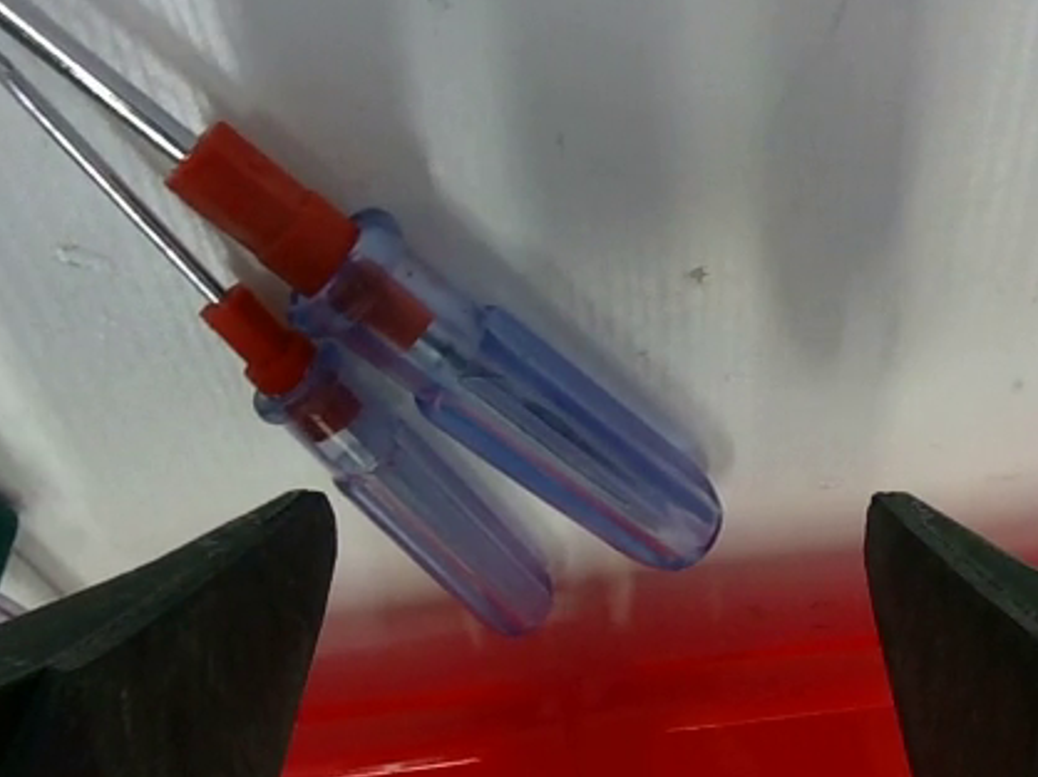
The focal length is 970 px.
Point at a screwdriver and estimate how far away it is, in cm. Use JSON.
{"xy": [386, 467], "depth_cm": 16.1}
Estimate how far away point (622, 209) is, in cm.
14.6
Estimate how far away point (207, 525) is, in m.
0.17
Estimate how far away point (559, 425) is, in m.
0.16
